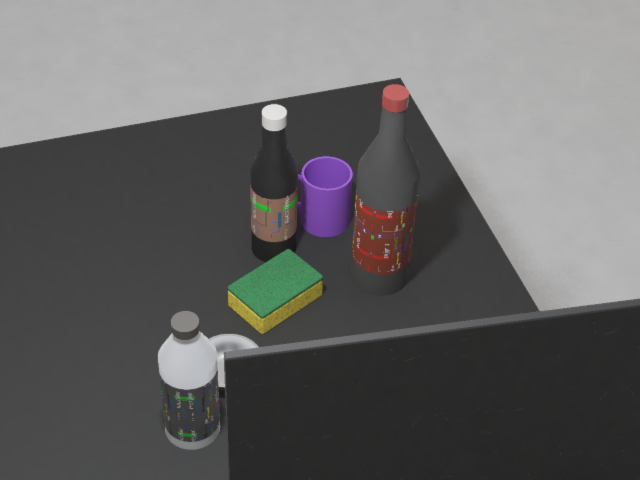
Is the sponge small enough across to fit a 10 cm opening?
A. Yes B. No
A
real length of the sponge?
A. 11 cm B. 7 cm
A
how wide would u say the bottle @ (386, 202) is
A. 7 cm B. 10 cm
A
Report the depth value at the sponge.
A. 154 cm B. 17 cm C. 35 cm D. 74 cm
A
